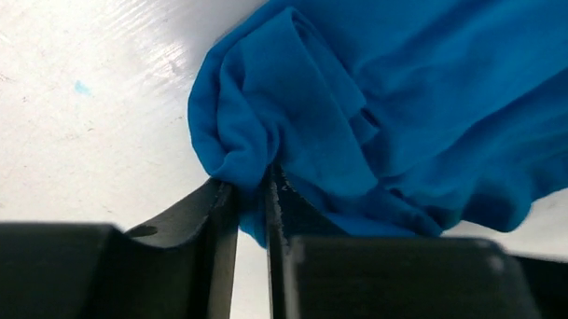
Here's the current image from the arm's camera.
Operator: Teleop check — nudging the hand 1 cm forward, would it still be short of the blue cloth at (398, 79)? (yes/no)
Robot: yes
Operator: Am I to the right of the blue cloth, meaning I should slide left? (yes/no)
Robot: no
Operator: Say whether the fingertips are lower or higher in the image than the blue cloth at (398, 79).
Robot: lower
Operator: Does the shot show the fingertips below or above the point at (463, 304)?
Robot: above
